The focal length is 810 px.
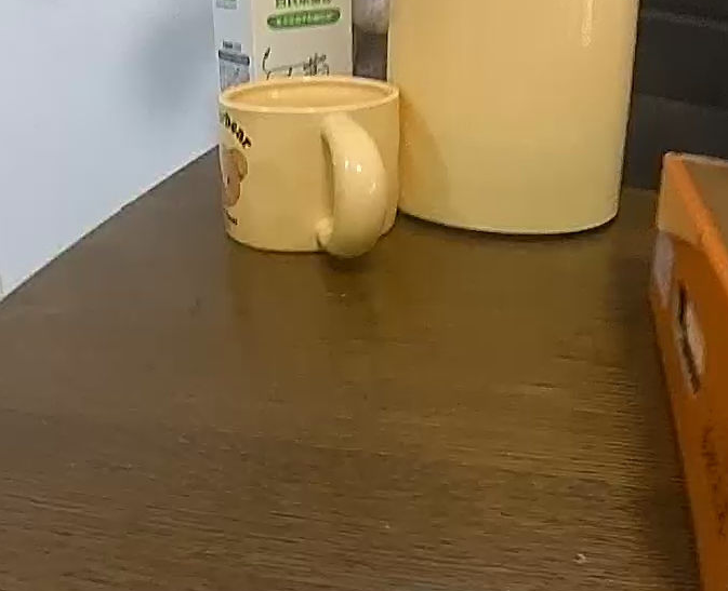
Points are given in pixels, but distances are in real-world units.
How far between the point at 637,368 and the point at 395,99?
0.631 feet

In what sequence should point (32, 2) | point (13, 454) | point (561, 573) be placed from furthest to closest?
point (32, 2)
point (13, 454)
point (561, 573)

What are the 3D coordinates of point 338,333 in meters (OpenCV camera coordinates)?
(-0.011, 0.016, 0.336)

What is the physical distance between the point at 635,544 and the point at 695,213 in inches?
4.62

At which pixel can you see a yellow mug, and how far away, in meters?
(308, 177), 0.388 meters

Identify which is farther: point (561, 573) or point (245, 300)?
point (245, 300)

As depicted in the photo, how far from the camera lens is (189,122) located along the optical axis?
0.74 meters

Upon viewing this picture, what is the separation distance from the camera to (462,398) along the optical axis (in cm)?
28.8

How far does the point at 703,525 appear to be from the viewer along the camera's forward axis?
0.20 meters

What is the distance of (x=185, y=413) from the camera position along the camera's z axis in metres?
0.28

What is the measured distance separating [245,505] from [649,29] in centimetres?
42.7

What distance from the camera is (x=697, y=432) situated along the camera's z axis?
0.747 ft

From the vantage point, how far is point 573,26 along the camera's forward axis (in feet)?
1.29

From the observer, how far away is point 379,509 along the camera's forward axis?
0.767 feet

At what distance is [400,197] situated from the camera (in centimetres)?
45.4

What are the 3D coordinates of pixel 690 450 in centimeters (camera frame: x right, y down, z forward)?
(10.1, 4.6, 23.3)

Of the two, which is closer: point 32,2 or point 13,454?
point 13,454

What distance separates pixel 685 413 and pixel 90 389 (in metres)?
0.22
